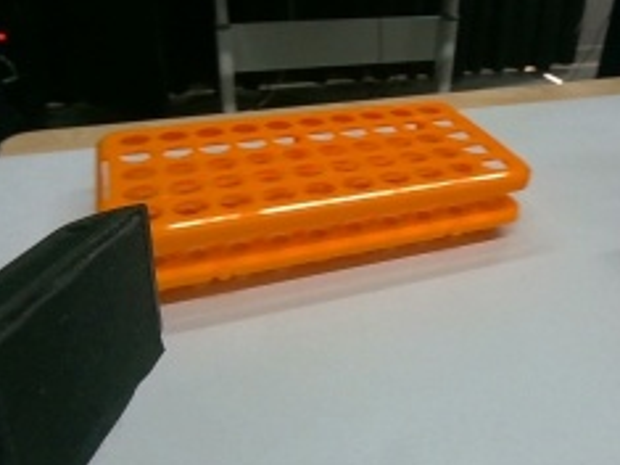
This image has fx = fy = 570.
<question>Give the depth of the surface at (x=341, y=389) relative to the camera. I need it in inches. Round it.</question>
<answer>10</answer>
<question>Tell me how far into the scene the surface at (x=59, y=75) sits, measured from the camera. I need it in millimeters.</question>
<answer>1942</answer>
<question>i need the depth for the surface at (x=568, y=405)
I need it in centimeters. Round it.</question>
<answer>25</answer>
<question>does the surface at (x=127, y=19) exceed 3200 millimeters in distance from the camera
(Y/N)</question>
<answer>N</answer>
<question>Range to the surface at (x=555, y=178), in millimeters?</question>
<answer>424</answer>
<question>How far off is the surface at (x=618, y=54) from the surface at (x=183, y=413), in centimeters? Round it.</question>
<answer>168</answer>
